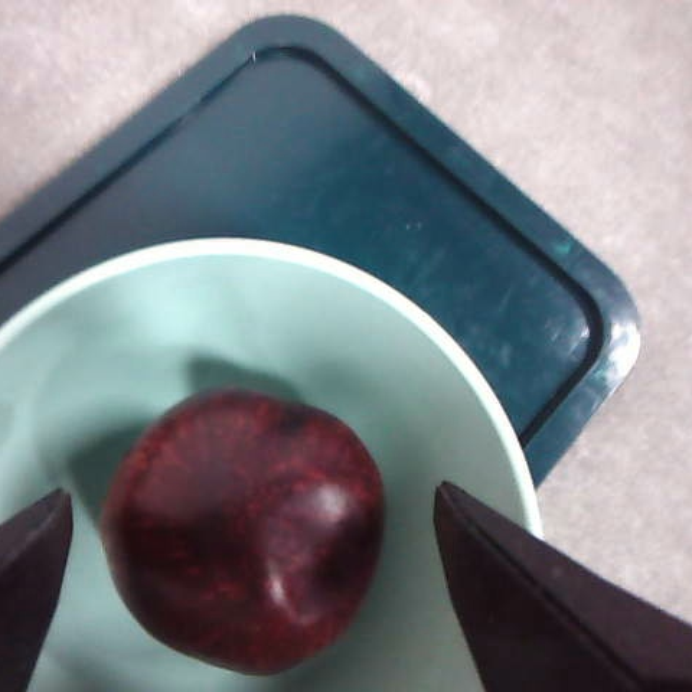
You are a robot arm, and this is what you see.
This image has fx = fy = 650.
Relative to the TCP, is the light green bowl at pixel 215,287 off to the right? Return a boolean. False
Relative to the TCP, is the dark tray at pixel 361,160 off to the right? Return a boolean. True
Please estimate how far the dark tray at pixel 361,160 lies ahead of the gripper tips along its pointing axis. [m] Roughly 0.115 metres.
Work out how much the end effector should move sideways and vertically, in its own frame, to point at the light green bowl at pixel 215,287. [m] Left by 0.011 metres; up by 0.029 metres.
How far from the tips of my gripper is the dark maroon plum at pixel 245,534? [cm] Roughly 0.6 centimetres.
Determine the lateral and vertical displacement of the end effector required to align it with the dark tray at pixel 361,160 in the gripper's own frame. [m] Right by 0.033 metres; up by 0.053 metres.
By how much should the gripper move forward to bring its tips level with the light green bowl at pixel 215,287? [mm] Roughly 47 millimetres.
